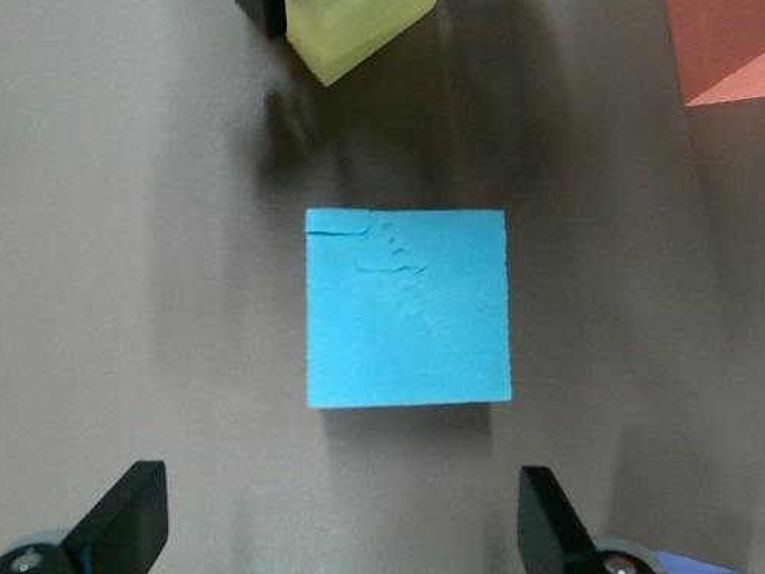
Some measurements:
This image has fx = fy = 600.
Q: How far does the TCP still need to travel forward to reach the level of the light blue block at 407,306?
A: 2.1 centimetres.
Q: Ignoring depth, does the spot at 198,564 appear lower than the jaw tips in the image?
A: Yes.
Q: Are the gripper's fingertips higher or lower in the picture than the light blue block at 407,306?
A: Lower.
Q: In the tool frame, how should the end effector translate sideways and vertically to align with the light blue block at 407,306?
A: Right 1.8 centimetres / up 5.0 centimetres.
